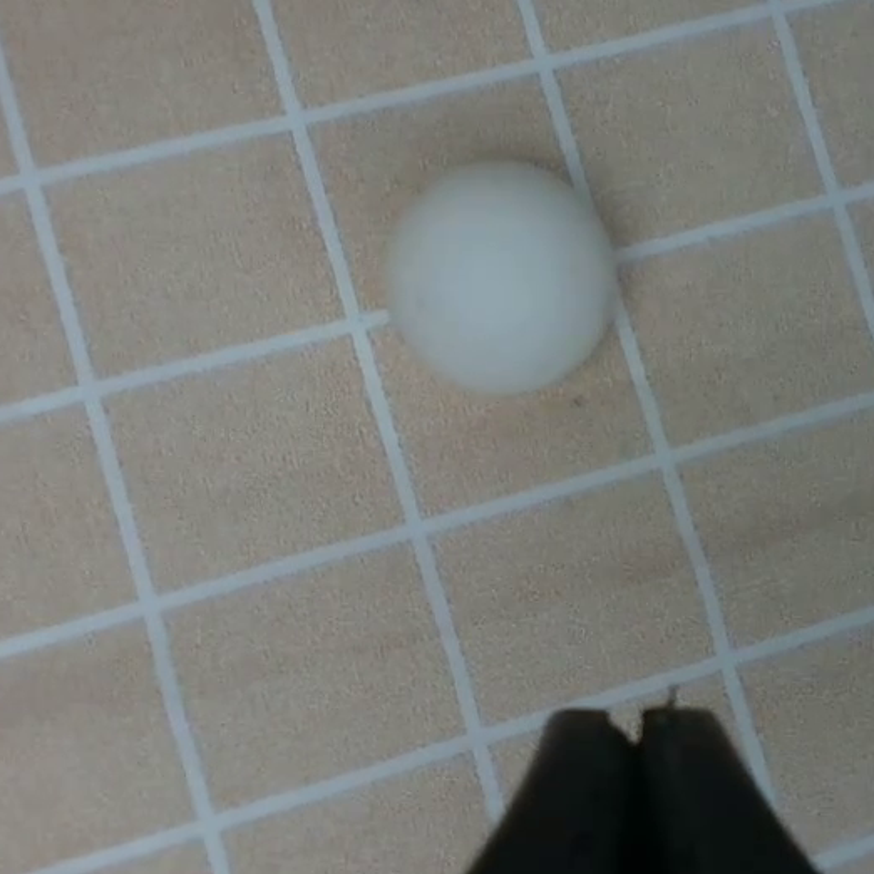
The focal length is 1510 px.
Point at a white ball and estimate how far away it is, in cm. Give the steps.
Pixel: (499, 267)
Edge pixels: (503, 163), (503, 392)
Apparent size = 392 − 163 = 229 px
Actual size ≈ 3.8 cm
Distance = focal length × actual size ÷ apparent size = 1510 × 3.8 ÷ 229 = 25.1 cm
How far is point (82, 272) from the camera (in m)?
0.270
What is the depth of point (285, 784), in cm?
26.2
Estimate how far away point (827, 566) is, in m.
0.283
